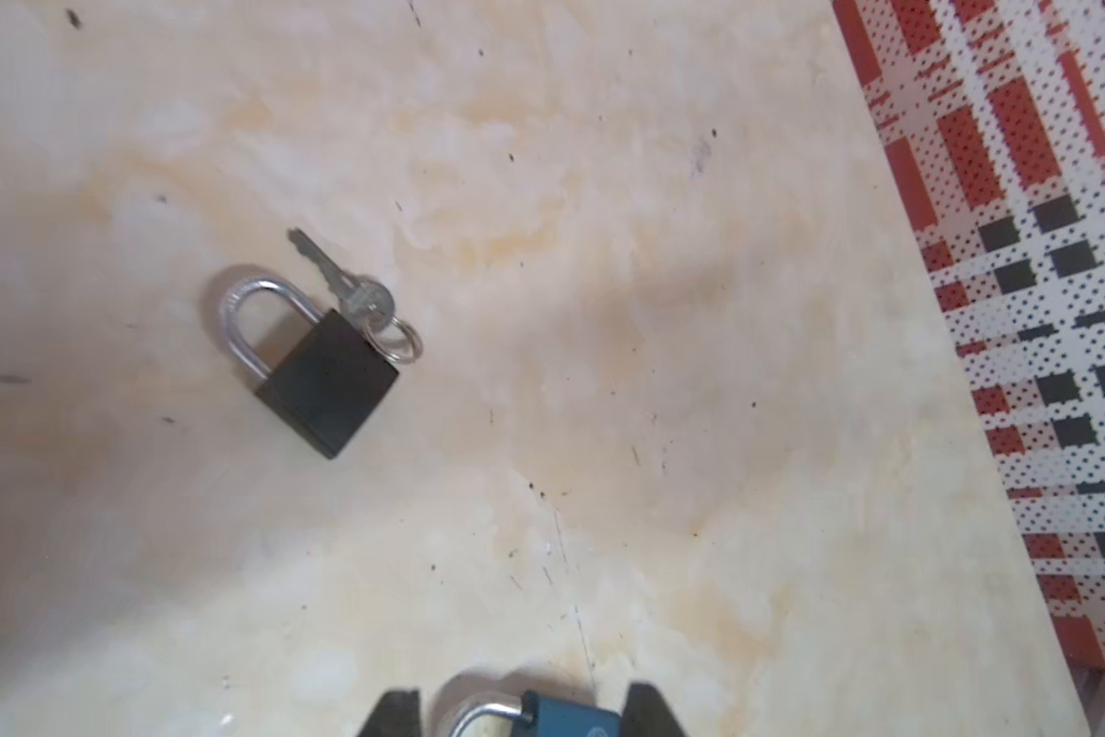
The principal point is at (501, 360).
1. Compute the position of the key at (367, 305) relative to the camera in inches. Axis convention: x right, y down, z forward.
(-1.9, -0.7, 8.1)
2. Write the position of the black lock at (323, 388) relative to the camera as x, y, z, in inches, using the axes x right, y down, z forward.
(-2.2, 0.3, 7.2)
